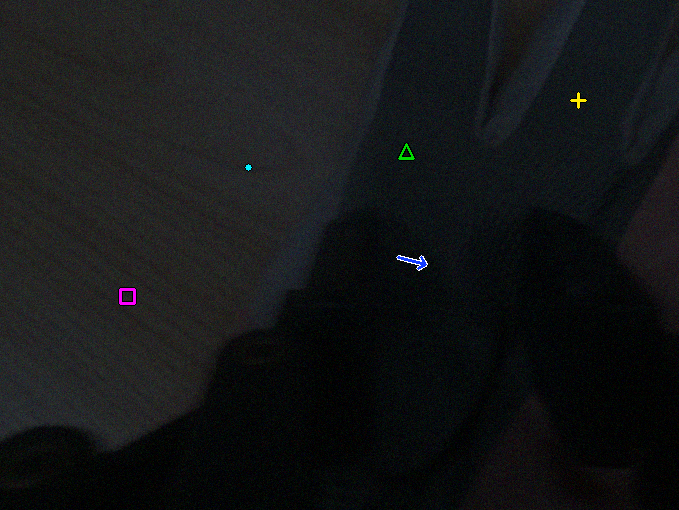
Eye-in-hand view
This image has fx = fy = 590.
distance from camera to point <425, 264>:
10 centimeters
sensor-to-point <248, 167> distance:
14 centimeters
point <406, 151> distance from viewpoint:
10 centimeters
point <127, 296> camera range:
13 centimeters
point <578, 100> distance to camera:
11 centimeters
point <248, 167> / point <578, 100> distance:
7 centimeters
